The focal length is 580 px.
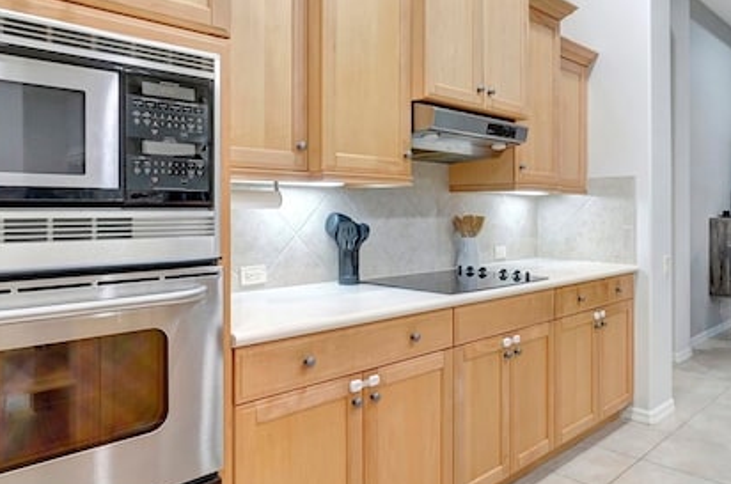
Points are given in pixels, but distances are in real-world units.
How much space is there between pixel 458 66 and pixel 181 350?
1.75m

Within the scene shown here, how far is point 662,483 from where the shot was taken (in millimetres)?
2692

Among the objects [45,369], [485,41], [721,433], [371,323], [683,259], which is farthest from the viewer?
[683,259]

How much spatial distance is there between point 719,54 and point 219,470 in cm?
653

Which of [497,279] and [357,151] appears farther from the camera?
[497,279]

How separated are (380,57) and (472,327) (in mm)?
1131

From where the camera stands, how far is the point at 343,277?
101 inches

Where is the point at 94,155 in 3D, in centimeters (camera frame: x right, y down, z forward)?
(-60, -19, 130)

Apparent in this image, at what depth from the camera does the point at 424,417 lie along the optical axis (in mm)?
2094

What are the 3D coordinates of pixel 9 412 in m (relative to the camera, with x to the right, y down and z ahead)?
(-0.74, 0.35, 1.20)

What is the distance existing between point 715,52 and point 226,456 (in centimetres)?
637

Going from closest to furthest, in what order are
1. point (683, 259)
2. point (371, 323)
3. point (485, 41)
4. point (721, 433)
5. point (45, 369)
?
point (45, 369) → point (371, 323) → point (485, 41) → point (721, 433) → point (683, 259)

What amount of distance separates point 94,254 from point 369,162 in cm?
120

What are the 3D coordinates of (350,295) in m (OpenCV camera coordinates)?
(-0.06, 0.21, 2.29)

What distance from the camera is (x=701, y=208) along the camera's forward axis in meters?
5.50

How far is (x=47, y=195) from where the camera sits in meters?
1.23

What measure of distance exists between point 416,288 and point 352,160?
25.1 inches

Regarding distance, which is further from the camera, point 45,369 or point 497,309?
point 497,309

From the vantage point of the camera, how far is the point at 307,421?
173 cm

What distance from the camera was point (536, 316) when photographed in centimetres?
263

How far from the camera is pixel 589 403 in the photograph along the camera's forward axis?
304cm

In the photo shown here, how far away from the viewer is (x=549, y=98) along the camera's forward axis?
131 inches

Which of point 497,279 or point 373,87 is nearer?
point 373,87
